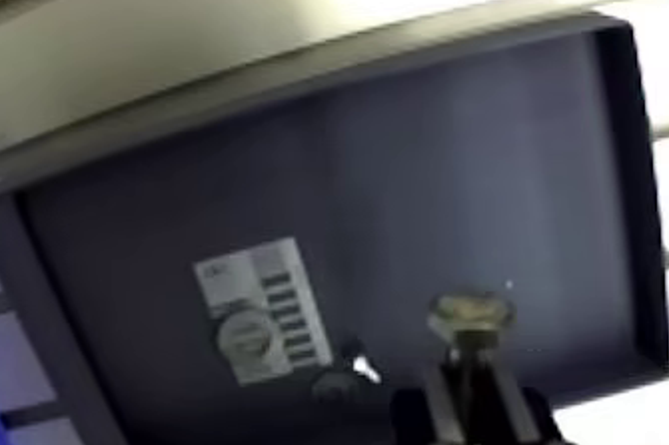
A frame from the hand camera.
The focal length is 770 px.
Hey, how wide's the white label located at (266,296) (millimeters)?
36 millimeters
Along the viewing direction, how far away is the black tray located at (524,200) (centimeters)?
24.5 centimeters
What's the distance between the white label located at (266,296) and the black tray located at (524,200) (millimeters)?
92 millimeters
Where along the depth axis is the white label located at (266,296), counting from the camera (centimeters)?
26.1 centimeters
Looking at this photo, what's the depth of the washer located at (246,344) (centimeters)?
27.0 centimeters
